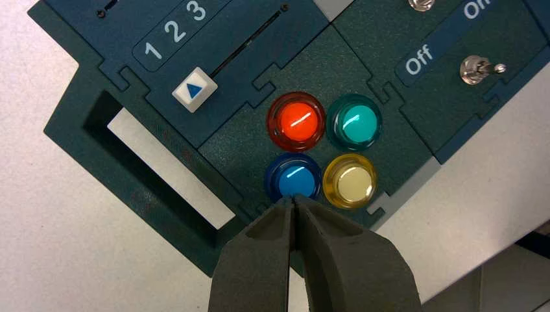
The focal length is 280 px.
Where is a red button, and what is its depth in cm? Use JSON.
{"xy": [296, 120], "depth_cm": 14.8}
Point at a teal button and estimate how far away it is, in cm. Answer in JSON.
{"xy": [354, 121], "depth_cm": 15.2}
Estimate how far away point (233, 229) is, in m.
0.17
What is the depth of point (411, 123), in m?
0.17
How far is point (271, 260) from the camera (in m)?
0.08
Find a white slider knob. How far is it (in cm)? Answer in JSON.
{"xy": [194, 90], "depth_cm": 13.3}
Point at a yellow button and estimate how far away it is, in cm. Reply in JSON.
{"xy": [350, 181], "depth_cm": 15.8}
